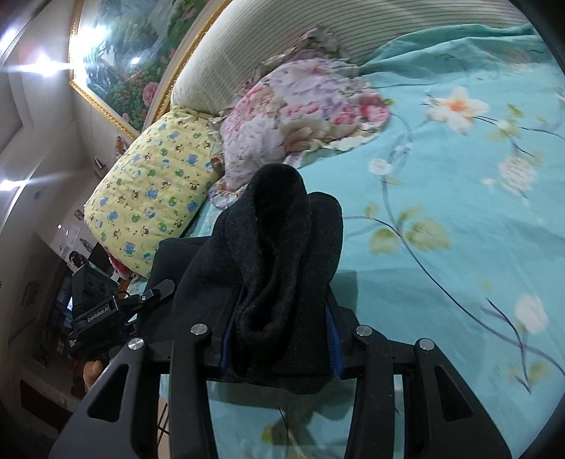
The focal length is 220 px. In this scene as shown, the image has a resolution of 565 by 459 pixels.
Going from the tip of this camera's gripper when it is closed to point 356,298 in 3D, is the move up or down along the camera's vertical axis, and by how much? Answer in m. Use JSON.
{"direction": "down", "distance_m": 0.025}

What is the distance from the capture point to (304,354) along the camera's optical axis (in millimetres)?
93

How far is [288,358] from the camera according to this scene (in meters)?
0.093

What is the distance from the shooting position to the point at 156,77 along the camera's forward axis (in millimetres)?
716

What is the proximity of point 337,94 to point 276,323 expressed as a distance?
0.386 meters

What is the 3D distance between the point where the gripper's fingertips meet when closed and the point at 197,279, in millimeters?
59

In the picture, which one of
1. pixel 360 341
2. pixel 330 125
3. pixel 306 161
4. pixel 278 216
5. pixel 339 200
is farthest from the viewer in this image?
pixel 306 161

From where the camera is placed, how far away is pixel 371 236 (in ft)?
0.701

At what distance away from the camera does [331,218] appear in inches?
5.01

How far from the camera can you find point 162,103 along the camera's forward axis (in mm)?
858

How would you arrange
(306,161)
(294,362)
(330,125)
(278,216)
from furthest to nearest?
(306,161) > (330,125) > (278,216) > (294,362)

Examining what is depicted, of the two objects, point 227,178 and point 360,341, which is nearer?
point 360,341

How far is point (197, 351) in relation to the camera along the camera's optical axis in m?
0.065

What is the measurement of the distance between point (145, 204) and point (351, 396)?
2.039ft

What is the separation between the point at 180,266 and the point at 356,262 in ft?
0.610

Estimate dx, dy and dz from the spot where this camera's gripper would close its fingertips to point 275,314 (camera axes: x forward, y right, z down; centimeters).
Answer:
(-3.6, -0.3, 0.0)

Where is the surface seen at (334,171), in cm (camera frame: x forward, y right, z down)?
(31.6, 8.2, -9.4)

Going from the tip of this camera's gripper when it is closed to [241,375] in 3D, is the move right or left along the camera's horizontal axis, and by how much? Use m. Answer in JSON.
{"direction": "left", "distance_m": 0.021}

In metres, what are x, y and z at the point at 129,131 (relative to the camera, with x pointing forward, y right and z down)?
(1.122, -1.054, -0.706)

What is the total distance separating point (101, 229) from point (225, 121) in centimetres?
47.1

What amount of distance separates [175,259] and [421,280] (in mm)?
245

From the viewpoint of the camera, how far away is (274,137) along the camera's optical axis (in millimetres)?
407

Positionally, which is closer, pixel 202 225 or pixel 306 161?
pixel 306 161

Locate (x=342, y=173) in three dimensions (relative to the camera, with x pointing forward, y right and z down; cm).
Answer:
(30.0, 9.0, -8.6)

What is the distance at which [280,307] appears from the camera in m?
0.095

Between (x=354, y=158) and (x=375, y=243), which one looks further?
(x=354, y=158)

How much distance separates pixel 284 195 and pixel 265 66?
45.3 centimetres
